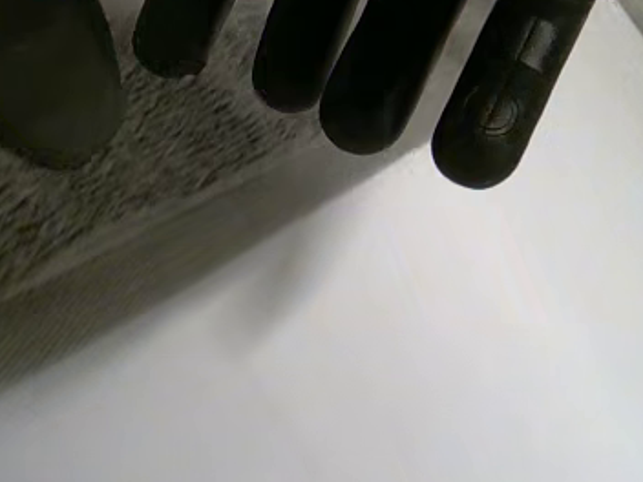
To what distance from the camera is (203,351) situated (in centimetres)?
16.3

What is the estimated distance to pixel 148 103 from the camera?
18.2 centimetres

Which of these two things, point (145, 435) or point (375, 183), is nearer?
point (145, 435)

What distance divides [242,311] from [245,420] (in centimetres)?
2.6

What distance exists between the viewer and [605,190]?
0.364m

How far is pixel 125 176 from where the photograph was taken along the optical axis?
0.549 ft

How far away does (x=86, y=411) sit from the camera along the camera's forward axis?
0.139 meters

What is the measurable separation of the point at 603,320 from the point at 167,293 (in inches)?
7.90

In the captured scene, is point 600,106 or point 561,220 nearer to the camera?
point 561,220

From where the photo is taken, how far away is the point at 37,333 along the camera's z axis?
13.7cm

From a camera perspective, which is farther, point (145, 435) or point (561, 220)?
point (561, 220)

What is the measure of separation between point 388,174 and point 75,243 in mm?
118

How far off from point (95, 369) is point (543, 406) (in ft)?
0.509

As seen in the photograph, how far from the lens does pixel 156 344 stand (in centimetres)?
15.5

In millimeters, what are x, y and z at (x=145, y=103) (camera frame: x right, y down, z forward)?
(-46, -36, 182)

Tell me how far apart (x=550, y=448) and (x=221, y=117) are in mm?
145

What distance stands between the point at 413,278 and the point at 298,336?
0.054m

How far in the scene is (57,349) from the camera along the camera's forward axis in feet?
0.455

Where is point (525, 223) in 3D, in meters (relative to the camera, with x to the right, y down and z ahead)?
(0.078, -0.007, 0.286)

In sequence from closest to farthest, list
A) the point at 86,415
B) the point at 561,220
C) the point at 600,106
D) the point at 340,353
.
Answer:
the point at 86,415 < the point at 340,353 < the point at 561,220 < the point at 600,106

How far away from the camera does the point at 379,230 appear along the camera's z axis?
0.730ft

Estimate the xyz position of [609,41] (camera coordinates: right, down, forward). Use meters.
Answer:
(0.210, -0.147, 0.531)

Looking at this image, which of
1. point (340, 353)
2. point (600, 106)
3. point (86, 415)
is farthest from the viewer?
point (600, 106)
